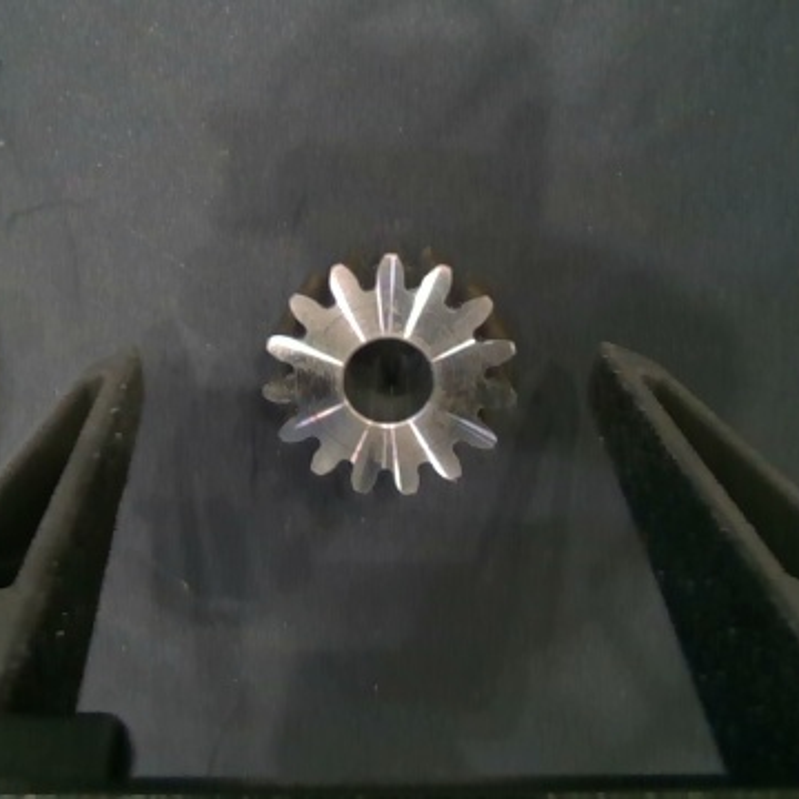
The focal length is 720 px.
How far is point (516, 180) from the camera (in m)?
0.131
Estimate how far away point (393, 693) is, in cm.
17.2
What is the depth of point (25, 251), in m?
0.146
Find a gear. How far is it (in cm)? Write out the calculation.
Pixel: (387, 385)
Opposite edges: (385, 468), (396, 255)
Span in pixels = sqrt((396 - 385)^2 + (468 - 255)^2) = 213 px
Real span ≈ 3.9 cm
Depth = focal length * real span / span in pixels = 720 * 3.9 / 213 = 13.2 cm
